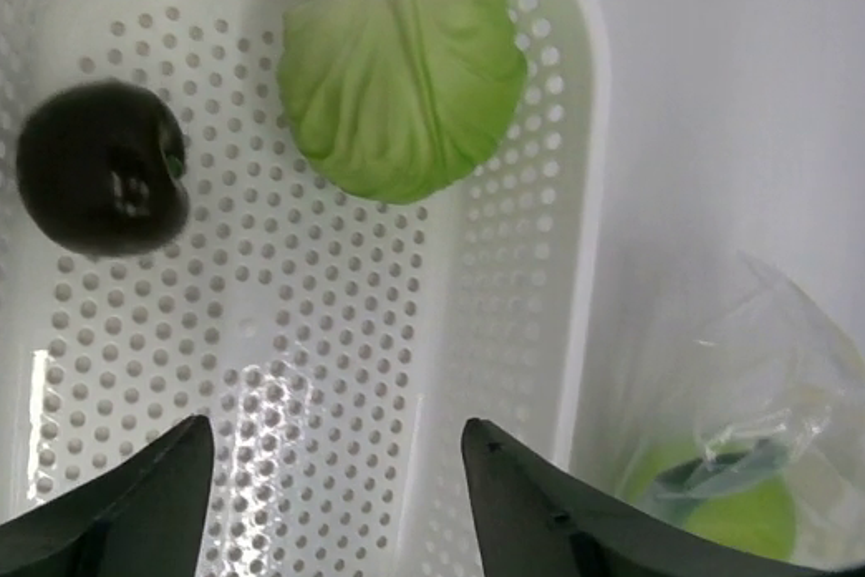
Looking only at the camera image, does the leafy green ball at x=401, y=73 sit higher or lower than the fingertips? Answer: higher
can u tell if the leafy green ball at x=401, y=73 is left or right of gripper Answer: right
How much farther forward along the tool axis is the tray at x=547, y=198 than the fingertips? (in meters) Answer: 0.148 m
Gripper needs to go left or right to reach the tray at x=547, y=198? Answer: right
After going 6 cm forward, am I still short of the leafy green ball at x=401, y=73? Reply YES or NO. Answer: YES
